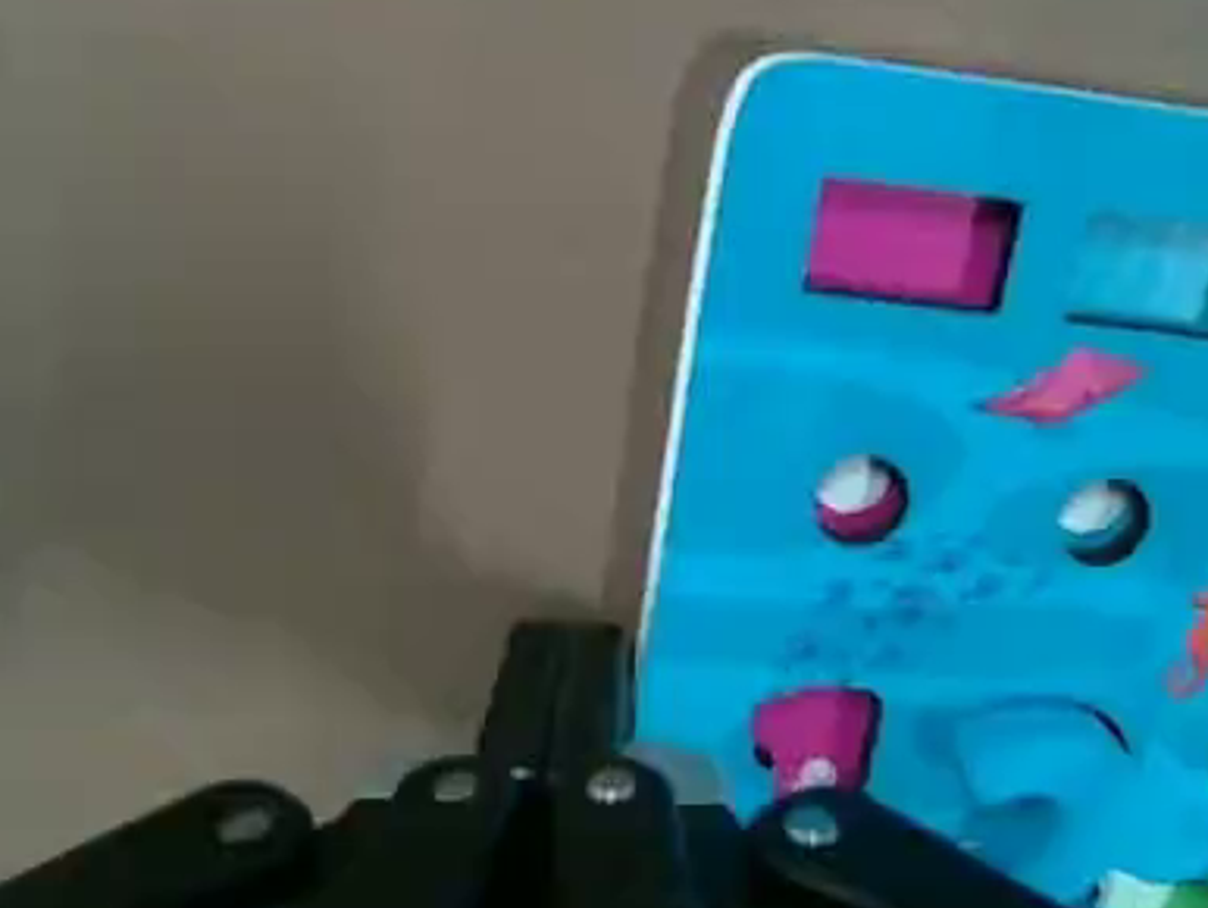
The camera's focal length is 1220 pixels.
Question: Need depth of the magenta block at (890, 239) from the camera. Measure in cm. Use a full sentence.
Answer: From where the picture was taken, the magenta block at (890, 239) is about 14.4 cm away.

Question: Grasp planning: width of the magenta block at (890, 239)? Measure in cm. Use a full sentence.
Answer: To fit around the magenta block at (890, 239), the fingers should spread 1.3 cm.

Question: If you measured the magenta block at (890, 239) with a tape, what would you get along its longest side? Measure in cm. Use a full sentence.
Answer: The longest visible dimension of the magenta block at (890, 239) is 2.4 cm.

